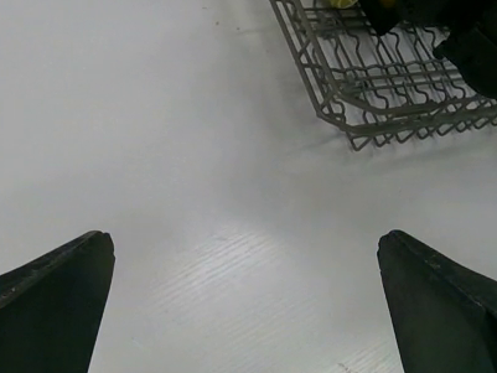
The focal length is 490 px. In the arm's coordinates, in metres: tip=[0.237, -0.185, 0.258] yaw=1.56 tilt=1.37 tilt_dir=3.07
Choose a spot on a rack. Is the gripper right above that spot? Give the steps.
Rack: pixel (381, 88)
Where the gripper would land: (158, 352)
Error right in the picture ~ 0.212 m
Error up in the picture ~ 0.282 m
Picture right, in the arm's axes = (cos(yaw), sin(yaw)) = (cos(1.56), sin(1.56)) = (0.011, 1.000)
Picture up, in the arm's axes = (-sin(yaw), cos(yaw)) = (-1.000, 0.011)
Move = error right * picture right + error up * picture up = 0.212 * (0.011, 1.000) + 0.282 * (-1.000, 0.011) = (-0.280, 0.215) m
Target = tip + move = (0.237, -0.185) + (-0.280, 0.215) = (-0.043, 0.030) m
Length of the move = sqrt((-0.280)**2 + 0.215**2) = 0.353 m
Lined up (within 0.02 m)? 0.353 >= 0.02, so no
